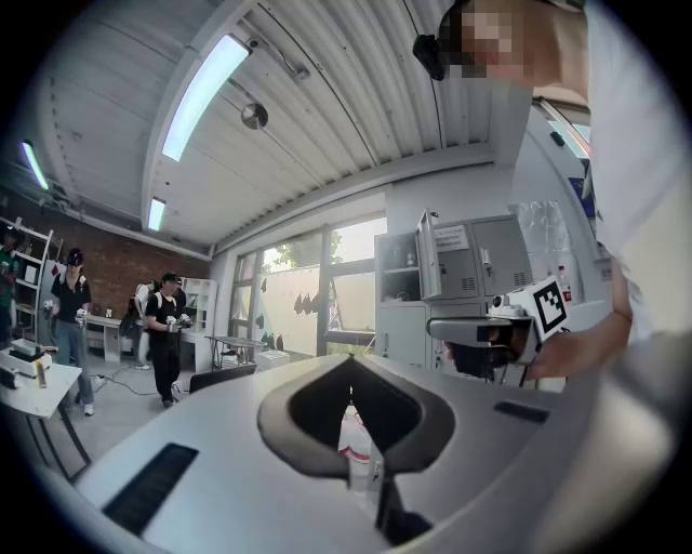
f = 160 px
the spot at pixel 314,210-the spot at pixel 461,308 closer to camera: spot at pixel 461,308
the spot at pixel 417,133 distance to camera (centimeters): 121
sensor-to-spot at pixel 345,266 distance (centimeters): 203
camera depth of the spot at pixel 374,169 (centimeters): 165
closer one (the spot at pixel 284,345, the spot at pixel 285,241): spot at pixel 284,345
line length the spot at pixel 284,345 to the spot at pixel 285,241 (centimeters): 173
